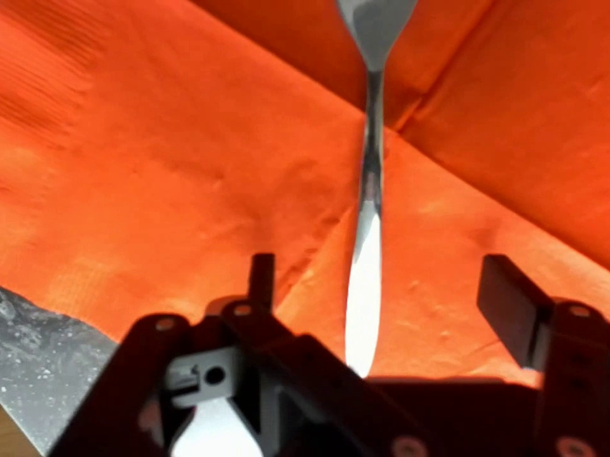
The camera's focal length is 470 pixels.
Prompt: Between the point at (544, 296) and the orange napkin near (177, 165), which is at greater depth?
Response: The orange napkin near (177, 165).

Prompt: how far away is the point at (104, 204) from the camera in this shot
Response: About 16.1cm.

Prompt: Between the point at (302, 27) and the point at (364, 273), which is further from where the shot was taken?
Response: The point at (364, 273).

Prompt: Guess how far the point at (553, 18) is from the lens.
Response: About 13.8cm.

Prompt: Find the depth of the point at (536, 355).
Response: About 13.1cm.

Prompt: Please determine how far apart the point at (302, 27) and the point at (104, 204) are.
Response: About 8.9cm.

